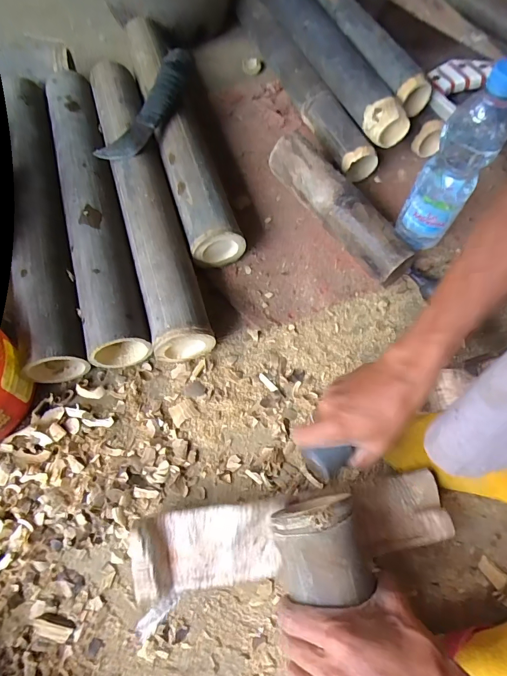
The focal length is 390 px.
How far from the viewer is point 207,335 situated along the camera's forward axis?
446 mm

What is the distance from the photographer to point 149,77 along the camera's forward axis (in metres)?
0.63

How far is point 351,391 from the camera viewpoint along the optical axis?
1.186 ft

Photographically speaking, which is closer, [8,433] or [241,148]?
[8,433]

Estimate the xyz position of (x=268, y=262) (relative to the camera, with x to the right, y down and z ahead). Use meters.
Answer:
(0.022, -0.106, 0.551)

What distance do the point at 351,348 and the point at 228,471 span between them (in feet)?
0.71

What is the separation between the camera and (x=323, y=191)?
52.6 cm

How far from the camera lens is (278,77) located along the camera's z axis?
2.342 ft

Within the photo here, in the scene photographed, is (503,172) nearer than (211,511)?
No

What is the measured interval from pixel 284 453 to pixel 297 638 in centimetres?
18.0

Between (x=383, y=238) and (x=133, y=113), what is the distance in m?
0.41

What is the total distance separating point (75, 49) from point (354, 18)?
21.64 inches

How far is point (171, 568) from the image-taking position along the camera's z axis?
0.37m

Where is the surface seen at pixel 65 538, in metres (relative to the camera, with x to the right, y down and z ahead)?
(-0.192, 0.204, 0.401)

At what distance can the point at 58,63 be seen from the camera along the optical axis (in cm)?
64.5

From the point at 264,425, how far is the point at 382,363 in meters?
0.17

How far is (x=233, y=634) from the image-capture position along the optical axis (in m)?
0.38

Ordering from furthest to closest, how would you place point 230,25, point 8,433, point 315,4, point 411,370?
point 230,25, point 315,4, point 8,433, point 411,370

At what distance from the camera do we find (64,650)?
1.198 feet

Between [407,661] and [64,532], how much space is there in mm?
330

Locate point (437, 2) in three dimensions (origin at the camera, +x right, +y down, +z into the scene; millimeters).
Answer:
(301, -548, 644)

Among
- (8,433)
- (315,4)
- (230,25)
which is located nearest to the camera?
(8,433)

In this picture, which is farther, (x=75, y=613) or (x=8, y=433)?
(x=8, y=433)
